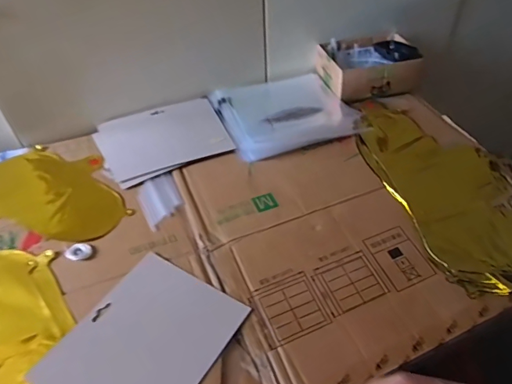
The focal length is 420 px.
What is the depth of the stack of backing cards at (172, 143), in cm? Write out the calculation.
Opposite edges: (104, 161), (220, 119)
Physical size ≈ 21.6 cm
Size in pixels = sqrt((220 - 104)^2 + (161 - 119)^2) = 123 px
Depth = focal length * physical size / size in pixels = 420 * 21.6 / 123 = 73.8 cm
